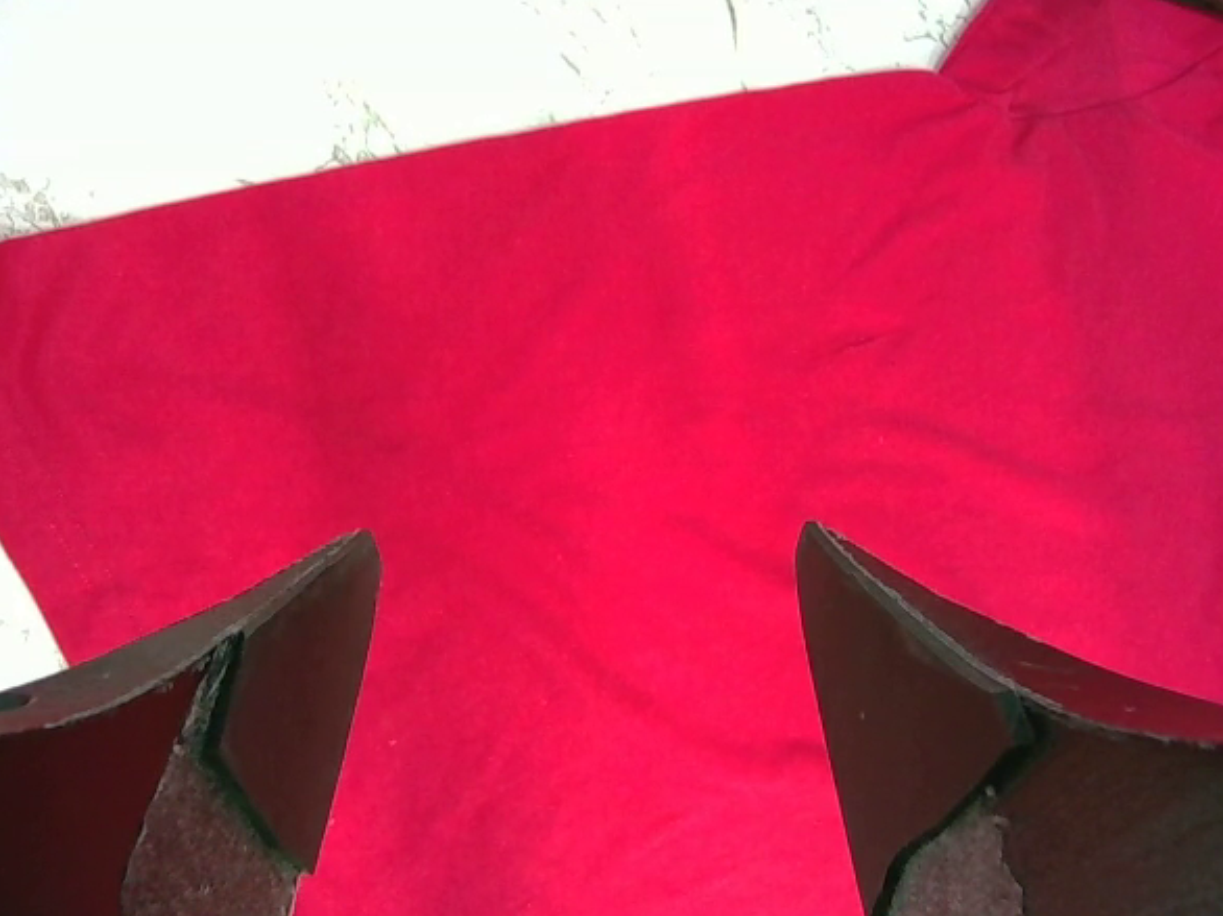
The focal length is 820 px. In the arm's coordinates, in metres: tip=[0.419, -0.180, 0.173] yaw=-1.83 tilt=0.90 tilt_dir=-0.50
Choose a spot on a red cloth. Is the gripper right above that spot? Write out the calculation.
Red cloth: at (602, 362)
Spot straight below the gripper: (463, 492)
Error right in the image ≈ 0.053 m
Error up in the image ≈ 0.048 m
Image right, in the arm's axes = (cos(yaw), sin(yaw)) = (cos(-1.83), sin(-1.83)) = (-0.256, -0.967)
Image up, in the arm's axes = (-sin(yaw), cos(yaw)) = (0.967, -0.256)
Move = error right · image right + error up · image up = 0.053 · (-0.256, -0.967) + 0.048 · (0.967, -0.256) = (0.033, -0.064) m
New position = tip + move = (0.419, -0.180) + (0.033, -0.064) = (0.452, -0.244) m
Length of the move = √(0.033² + (-0.064)²) = 0.072 m
Lined up (within 0.02 m)? 0.072 ≥ 0.02, so no
